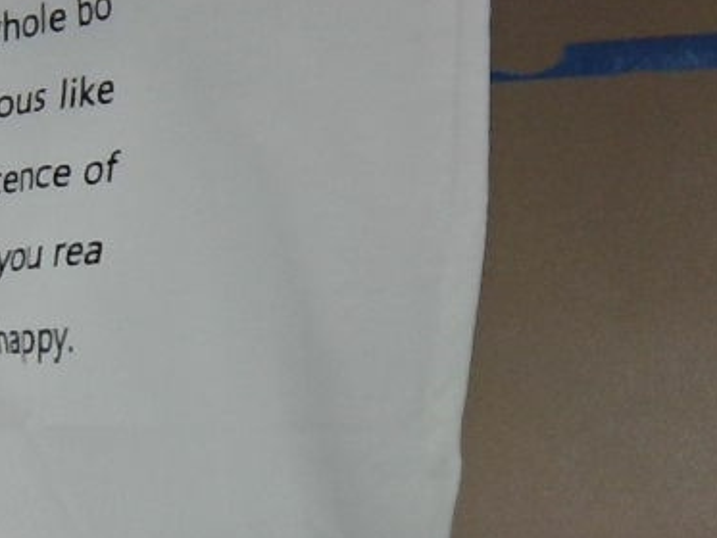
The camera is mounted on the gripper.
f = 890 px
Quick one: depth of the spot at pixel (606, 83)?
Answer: 268 mm
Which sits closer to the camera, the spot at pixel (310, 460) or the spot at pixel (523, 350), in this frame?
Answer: The spot at pixel (310, 460)
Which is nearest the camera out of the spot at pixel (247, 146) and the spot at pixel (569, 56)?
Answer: The spot at pixel (247, 146)
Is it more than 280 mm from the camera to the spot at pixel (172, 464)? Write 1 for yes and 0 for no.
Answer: 0
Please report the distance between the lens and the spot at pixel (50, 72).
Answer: 191 mm
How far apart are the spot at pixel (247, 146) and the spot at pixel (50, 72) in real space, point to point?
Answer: 45 mm
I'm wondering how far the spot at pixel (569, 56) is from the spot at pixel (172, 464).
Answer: 164 mm
